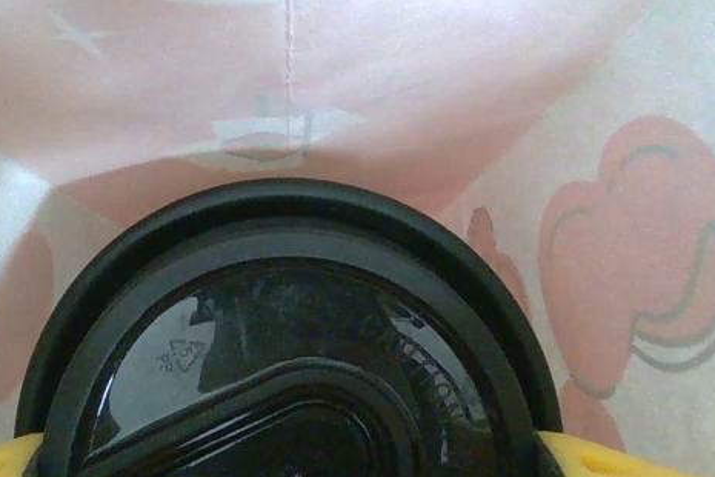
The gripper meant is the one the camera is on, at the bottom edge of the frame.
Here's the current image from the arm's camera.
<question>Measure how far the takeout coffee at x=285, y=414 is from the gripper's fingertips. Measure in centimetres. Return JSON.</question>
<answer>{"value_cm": 1.2}</answer>
